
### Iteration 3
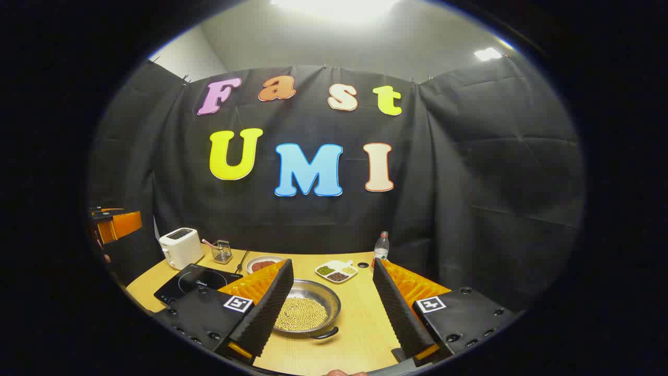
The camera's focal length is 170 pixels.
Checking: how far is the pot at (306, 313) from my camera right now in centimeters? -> 37.6

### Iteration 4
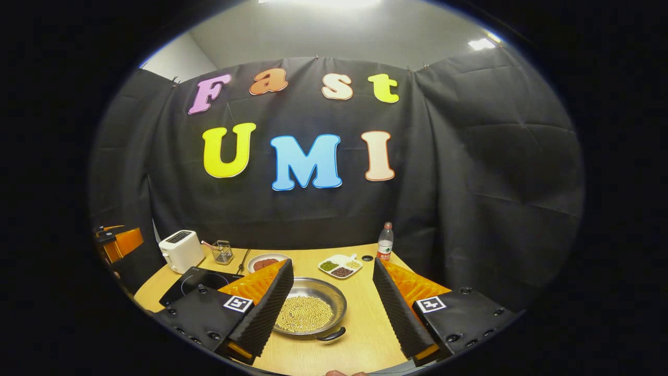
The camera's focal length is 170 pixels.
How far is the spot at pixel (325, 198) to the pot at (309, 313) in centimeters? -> 60.5
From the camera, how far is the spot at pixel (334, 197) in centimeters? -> 85.5
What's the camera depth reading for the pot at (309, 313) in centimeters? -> 36.4
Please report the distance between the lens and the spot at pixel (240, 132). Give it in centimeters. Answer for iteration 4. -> 71.7
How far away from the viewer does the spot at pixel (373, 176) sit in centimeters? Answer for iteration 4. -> 88.2
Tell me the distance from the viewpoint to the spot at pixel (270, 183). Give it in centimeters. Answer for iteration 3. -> 81.7
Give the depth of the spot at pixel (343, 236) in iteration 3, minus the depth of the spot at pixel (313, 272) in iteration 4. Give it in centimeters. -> 28.1
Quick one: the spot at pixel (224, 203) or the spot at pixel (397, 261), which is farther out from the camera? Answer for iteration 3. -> spot at pixel (397, 261)
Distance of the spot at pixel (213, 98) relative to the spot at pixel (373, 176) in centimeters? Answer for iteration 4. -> 110.3
